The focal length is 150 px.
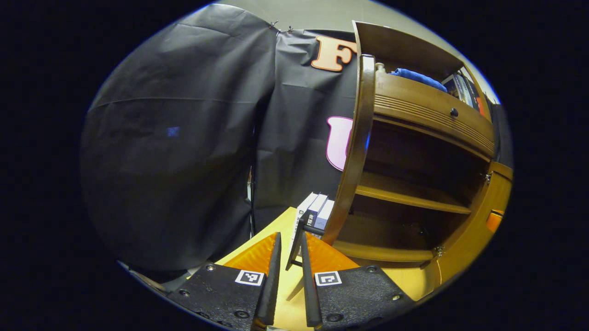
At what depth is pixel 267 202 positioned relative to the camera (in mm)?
772

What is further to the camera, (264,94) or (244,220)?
(244,220)

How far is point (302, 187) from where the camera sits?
0.80 meters

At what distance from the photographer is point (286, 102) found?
62.4cm

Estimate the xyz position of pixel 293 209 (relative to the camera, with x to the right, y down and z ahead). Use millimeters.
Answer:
(-4, 288, 845)

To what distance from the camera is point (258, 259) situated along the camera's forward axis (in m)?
0.08

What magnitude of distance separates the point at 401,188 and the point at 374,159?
22.4cm

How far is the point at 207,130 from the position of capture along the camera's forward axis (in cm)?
37.2

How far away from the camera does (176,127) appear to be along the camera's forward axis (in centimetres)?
28.1

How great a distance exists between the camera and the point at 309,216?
0.43 meters

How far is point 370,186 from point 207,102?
22.55 inches

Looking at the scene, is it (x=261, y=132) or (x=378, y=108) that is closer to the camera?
(x=378, y=108)

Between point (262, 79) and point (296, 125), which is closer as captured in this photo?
point (262, 79)

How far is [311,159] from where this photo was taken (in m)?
0.74

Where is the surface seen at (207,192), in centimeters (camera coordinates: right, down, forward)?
(-32.7, 10.8, 47.7)

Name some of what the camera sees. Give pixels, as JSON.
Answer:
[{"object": "yellow table", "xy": [280, 229]}]

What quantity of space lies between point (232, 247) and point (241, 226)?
20.3 cm

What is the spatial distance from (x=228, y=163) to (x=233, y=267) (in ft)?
1.62
